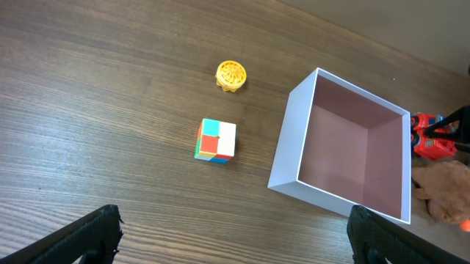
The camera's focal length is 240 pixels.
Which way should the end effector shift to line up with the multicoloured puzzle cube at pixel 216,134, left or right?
left
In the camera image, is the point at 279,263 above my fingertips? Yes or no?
no
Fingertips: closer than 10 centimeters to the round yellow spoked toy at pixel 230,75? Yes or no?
no
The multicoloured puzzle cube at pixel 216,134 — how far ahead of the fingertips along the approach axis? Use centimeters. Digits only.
23.2
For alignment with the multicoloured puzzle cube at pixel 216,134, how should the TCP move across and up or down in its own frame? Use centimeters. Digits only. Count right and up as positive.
-2.7, -7.9
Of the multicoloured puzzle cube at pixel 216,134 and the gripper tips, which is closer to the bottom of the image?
the gripper tips
